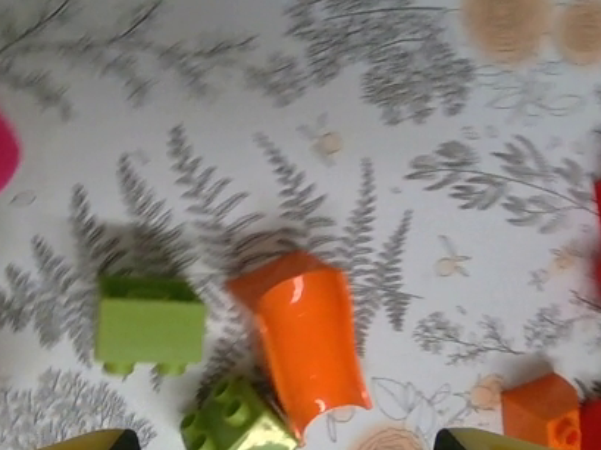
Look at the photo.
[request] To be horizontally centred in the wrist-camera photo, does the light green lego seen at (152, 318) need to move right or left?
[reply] right
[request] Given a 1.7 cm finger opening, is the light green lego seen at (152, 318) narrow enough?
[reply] no
